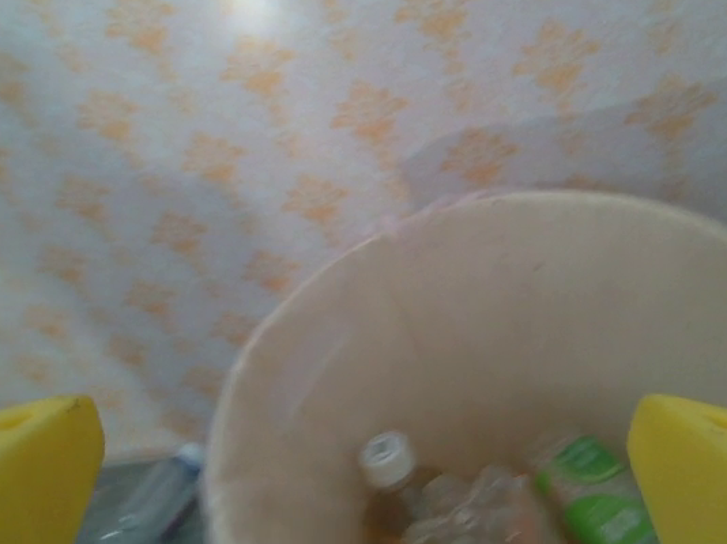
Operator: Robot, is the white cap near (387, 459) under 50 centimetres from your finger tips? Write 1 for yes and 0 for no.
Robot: 1
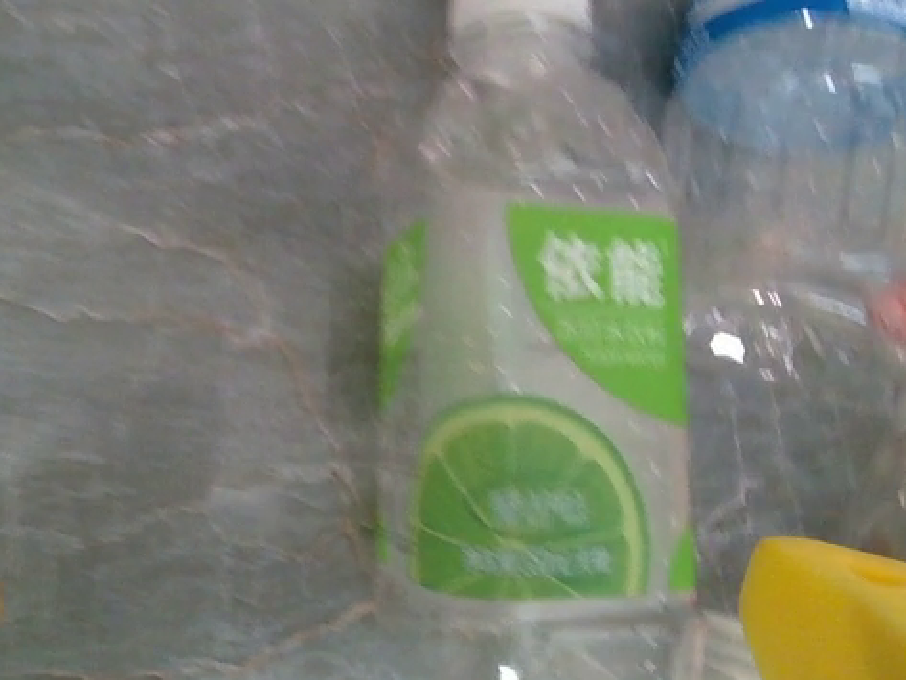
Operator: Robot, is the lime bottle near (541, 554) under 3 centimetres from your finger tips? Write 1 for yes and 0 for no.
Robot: 0
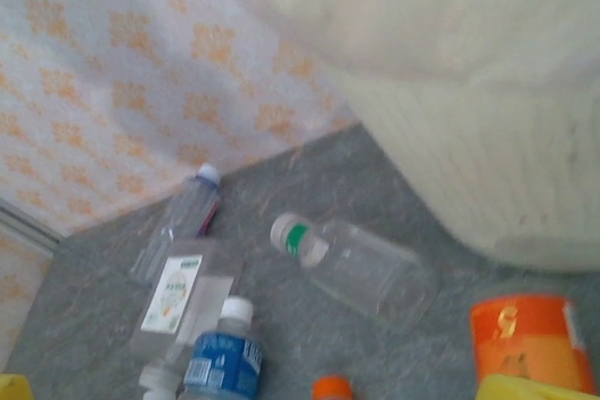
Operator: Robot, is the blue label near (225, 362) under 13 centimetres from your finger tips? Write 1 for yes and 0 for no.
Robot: 0
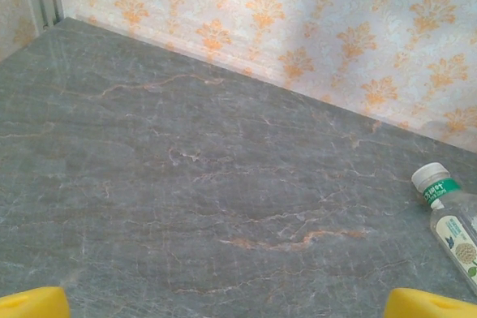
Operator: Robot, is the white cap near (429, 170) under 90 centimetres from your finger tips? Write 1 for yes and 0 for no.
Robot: 1
